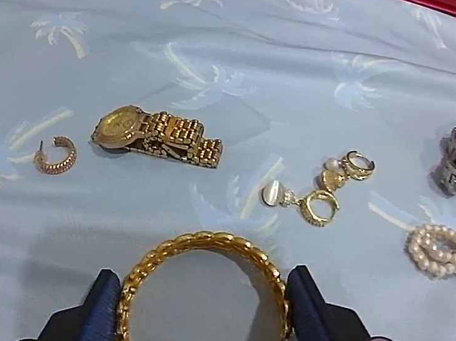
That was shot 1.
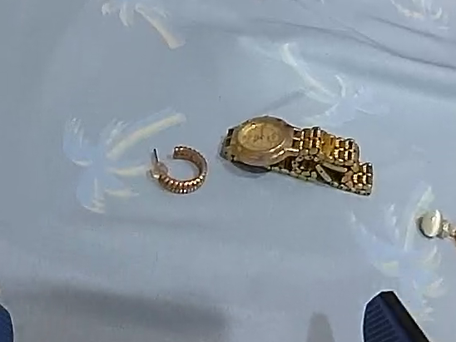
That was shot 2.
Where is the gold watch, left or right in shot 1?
Left.
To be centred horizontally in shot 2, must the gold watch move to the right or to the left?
Left.
